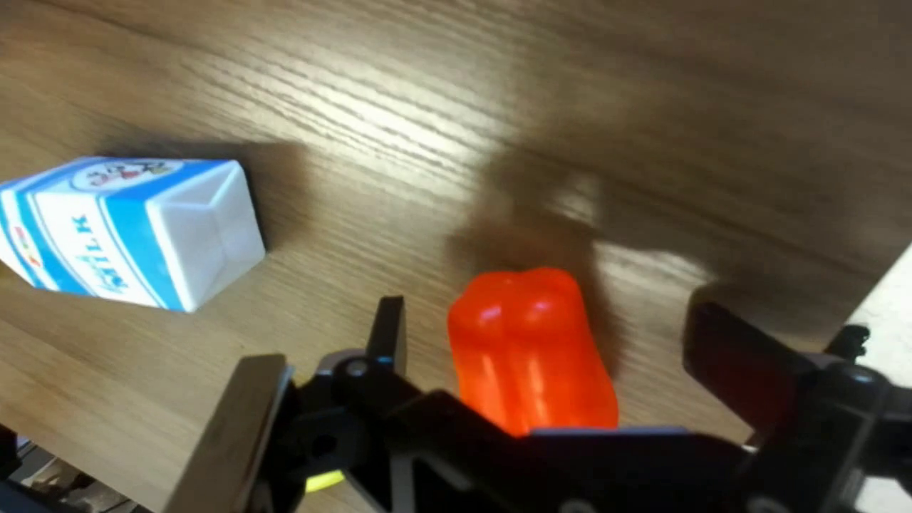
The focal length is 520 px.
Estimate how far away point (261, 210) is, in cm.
19.2
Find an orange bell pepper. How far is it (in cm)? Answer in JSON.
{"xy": [530, 369], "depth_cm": 14.3}
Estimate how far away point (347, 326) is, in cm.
20.4
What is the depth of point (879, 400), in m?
0.111
